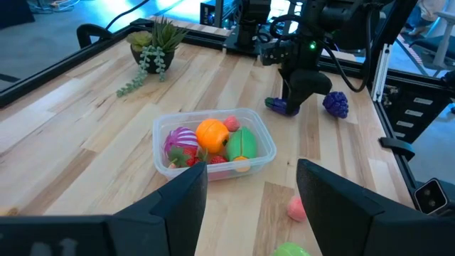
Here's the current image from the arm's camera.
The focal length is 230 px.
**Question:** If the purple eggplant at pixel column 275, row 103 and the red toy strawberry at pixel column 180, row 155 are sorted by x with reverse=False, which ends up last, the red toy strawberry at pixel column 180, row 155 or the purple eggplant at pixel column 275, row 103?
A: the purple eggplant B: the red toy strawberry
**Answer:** A

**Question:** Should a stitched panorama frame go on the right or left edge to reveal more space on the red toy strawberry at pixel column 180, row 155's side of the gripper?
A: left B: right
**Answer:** A

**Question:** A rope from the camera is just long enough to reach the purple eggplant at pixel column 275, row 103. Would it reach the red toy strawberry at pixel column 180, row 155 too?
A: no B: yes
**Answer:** B

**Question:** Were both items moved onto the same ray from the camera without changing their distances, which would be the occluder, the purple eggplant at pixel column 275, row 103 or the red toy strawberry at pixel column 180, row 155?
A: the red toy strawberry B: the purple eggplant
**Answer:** A

